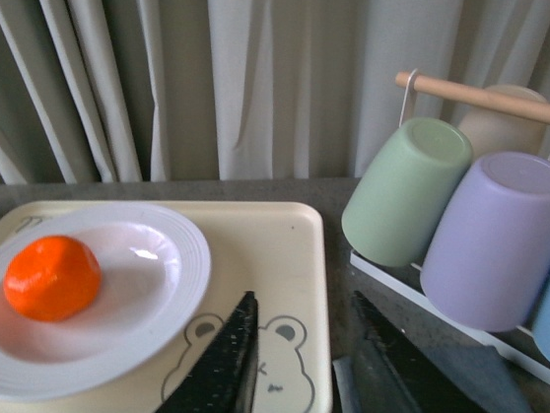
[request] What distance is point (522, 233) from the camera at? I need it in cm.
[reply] 22
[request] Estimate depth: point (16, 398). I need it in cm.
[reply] 26
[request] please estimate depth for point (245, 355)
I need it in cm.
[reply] 7
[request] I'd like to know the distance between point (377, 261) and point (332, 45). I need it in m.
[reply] 0.25
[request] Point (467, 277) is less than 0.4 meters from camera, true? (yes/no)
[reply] yes
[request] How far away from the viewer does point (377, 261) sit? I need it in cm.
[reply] 32
